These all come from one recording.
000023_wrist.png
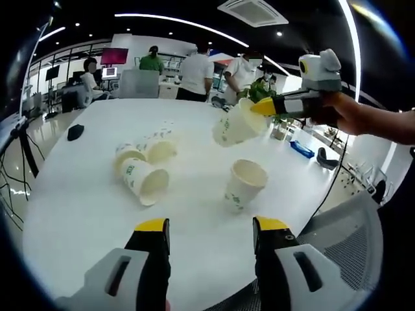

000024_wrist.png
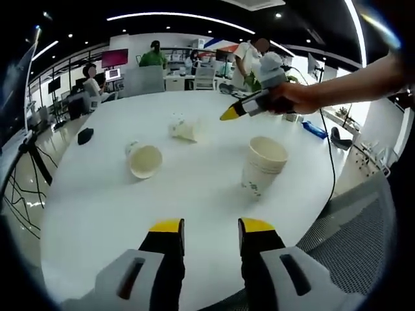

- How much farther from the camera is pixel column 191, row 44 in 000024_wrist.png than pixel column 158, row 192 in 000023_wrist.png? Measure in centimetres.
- 380.2 cm
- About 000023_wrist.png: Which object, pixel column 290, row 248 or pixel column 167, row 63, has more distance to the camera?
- Pixel column 167, row 63
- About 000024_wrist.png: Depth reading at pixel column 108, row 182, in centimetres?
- 23.6 cm
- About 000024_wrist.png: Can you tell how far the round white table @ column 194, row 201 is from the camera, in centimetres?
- 23.9 cm
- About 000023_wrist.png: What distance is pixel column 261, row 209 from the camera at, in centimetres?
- 28.6 cm
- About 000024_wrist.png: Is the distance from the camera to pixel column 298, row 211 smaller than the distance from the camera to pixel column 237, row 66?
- Yes
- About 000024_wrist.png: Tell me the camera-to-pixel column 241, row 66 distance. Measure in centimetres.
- 135.5 cm
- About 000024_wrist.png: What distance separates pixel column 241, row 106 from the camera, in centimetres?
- 29.2 cm
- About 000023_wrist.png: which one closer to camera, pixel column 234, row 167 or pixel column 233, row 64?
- Pixel column 234, row 167
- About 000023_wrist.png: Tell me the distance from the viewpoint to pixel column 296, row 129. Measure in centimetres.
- 138.3 cm
